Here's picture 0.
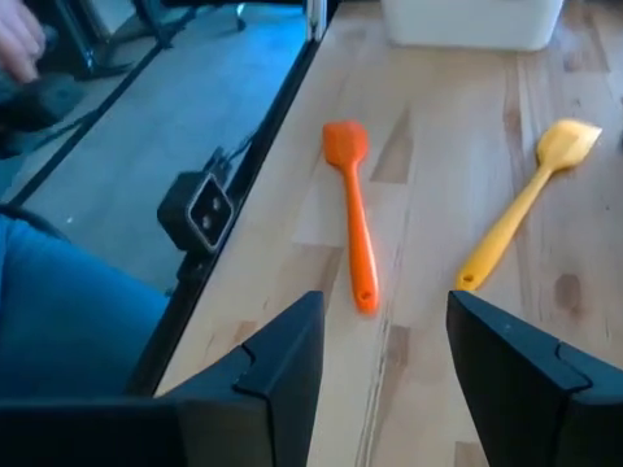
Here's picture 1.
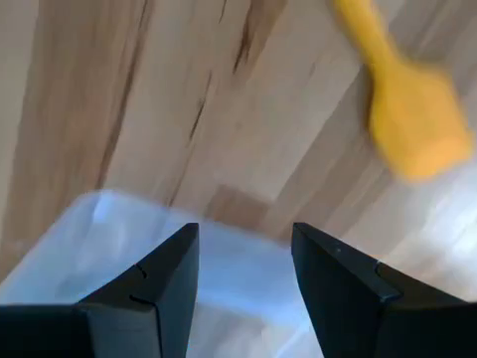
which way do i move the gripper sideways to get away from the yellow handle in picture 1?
Left.
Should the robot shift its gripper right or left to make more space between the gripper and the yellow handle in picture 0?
Left.
